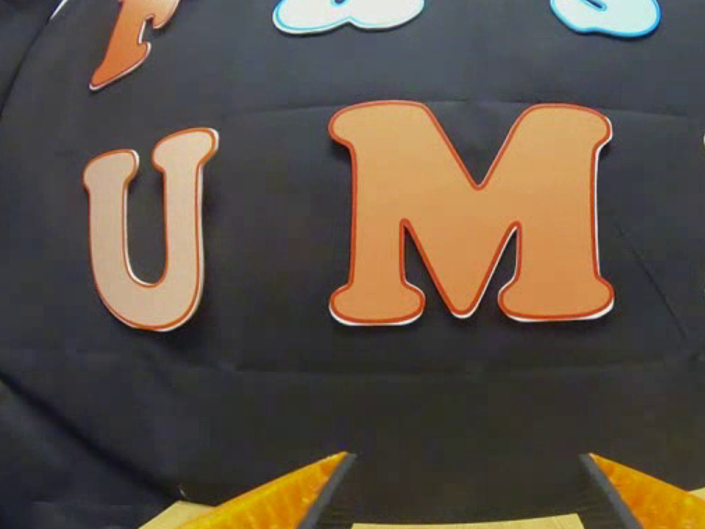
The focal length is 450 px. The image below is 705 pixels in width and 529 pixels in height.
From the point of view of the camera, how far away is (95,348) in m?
0.67

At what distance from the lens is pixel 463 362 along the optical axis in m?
0.56

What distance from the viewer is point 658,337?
1.711 feet

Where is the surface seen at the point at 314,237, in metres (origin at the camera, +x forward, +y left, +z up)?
(0.592, 0.051, 0.041)

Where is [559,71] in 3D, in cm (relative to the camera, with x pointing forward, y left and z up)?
(53.3, -27.8, 32.2)

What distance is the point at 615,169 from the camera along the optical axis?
20.65 inches

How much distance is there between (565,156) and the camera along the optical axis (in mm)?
530

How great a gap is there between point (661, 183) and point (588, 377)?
0.34 metres

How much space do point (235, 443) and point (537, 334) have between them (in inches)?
19.51

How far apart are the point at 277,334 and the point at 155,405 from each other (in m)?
0.28

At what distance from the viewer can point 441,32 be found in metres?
0.56

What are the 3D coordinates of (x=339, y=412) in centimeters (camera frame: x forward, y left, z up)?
(60.2, 2.6, -23.6)

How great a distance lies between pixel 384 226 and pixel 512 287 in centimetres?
18.8

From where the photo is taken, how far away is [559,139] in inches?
20.86

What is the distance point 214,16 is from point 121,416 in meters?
0.77

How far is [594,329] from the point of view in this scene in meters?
0.54

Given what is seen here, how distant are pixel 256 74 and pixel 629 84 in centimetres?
55.1

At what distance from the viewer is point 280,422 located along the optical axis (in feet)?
2.04
